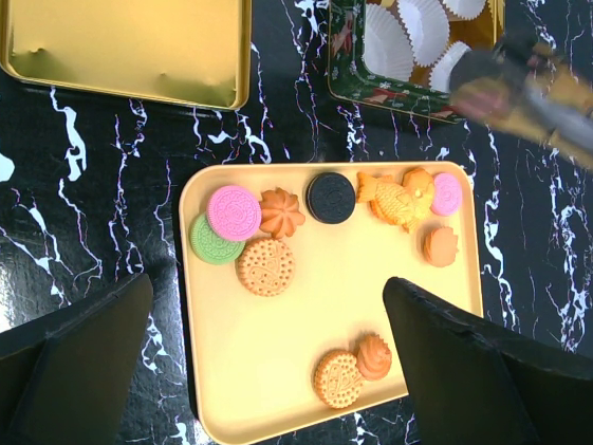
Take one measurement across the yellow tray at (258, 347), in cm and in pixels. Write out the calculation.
Actual size: about 22.1 cm
Opposite edges: (322, 164), (344, 413)
Apparent size = sqrt((344 - 322)^2 + (413 - 164)^2) = 250 px
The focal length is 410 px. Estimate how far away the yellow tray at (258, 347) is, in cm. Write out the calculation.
Depth = focal length * actual size / apparent size = 410 * 22.1 / 250 = 36.2 cm
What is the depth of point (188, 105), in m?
0.319
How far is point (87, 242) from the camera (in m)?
0.292
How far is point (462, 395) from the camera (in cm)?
9.1
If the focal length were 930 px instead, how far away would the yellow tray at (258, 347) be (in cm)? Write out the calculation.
Depth = focal length * actual size / apparent size = 930 * 22.1 / 250 = 82.2 cm
